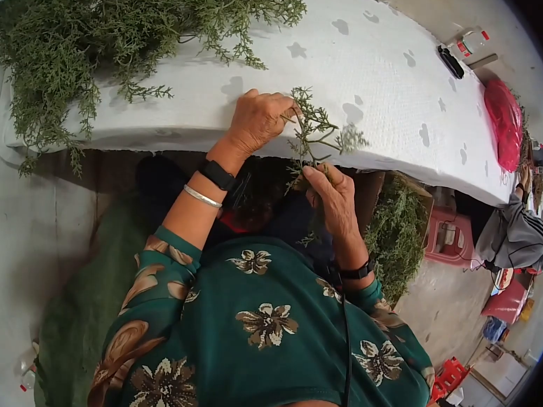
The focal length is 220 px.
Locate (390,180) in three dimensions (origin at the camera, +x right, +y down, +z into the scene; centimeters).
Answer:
(39.2, -7.7, 62.4)

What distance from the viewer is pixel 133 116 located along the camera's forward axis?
1.002 ft

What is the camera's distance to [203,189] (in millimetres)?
299

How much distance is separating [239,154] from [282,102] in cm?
10.2

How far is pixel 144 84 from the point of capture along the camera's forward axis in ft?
0.987

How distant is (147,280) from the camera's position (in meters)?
0.231

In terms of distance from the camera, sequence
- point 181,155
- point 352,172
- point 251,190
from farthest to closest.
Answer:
point 251,190 → point 352,172 → point 181,155

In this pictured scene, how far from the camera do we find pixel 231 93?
0.335m

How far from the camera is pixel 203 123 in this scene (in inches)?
13.10

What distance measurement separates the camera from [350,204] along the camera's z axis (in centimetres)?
29.0

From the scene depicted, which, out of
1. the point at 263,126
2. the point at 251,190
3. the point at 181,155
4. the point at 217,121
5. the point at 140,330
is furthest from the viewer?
the point at 251,190

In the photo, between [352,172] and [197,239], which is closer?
[197,239]

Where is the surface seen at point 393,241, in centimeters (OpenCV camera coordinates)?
(40.3, 12.0, 61.4)

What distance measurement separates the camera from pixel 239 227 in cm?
87.1

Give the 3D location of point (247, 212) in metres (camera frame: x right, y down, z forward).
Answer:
(-0.092, 0.036, 0.835)

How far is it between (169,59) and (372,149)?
42.6cm

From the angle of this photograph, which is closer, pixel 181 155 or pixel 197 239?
pixel 197 239

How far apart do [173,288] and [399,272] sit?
68.8 centimetres

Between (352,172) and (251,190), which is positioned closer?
(352,172)

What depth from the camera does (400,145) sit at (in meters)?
0.387

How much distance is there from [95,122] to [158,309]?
362mm

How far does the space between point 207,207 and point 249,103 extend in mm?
168

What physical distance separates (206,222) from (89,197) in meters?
1.084
